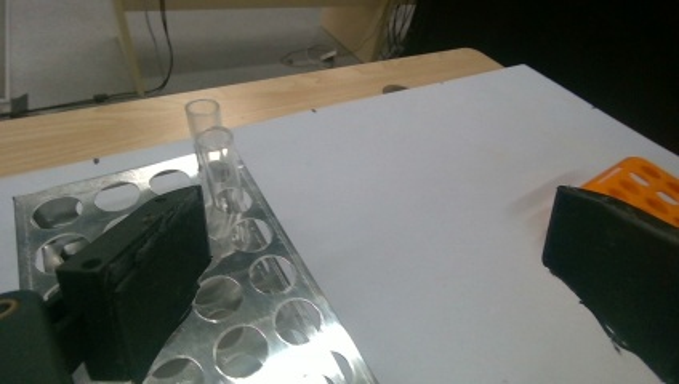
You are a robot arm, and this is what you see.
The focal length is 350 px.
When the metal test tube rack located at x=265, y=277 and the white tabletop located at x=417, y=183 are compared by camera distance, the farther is the white tabletop.
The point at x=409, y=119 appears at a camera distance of 0.389 m.
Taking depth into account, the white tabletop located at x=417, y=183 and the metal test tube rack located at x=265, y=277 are 0.204 m apart.
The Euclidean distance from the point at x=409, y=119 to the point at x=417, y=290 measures 0.212 m.
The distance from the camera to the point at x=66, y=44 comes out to 1.619 m.
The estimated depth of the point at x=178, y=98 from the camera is 0.378 m.
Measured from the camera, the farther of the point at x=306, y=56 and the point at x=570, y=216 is the point at x=306, y=56.
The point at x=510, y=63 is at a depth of 1.230 m.
